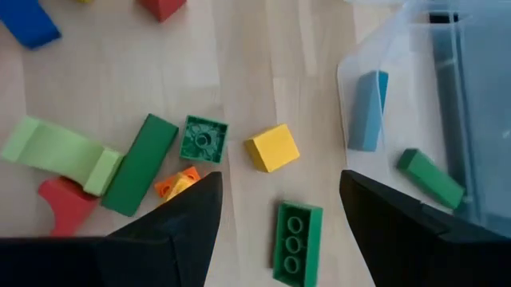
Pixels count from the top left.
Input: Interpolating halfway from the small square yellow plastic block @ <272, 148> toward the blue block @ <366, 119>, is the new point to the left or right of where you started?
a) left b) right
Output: b
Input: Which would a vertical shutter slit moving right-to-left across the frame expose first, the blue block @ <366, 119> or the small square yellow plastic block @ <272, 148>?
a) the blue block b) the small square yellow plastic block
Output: a
